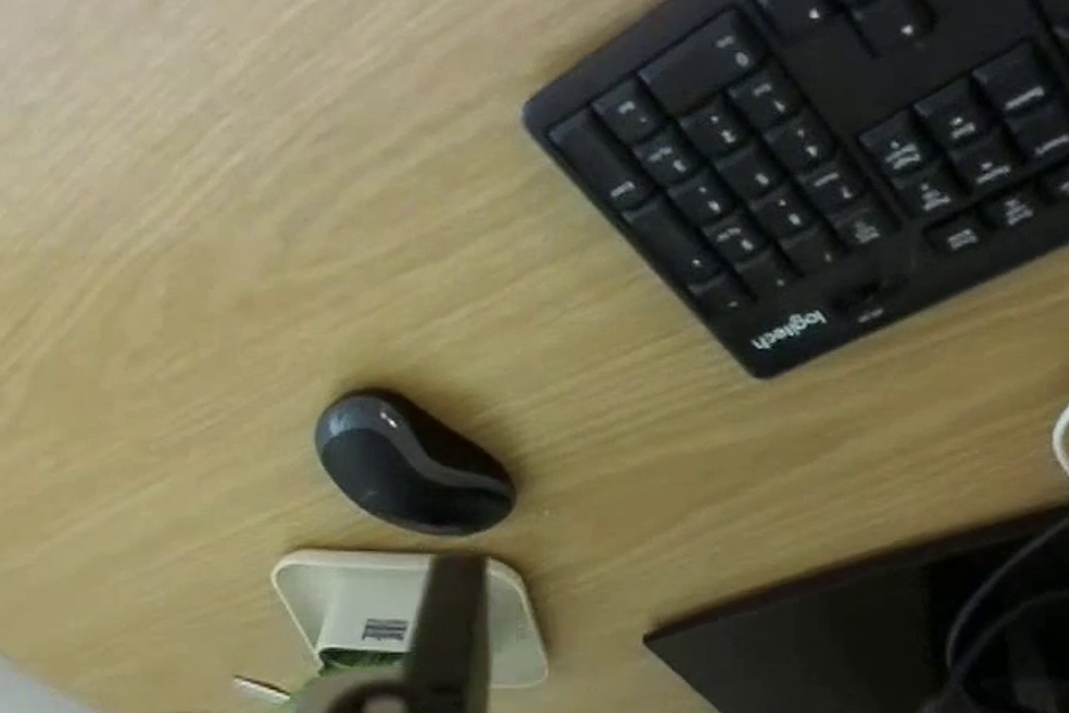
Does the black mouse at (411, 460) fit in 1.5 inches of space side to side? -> No.
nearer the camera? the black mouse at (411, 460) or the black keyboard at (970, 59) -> The black keyboard.
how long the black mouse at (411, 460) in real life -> About 9.7 centimetres.
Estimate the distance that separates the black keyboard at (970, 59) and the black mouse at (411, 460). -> About 28.5 centimetres.
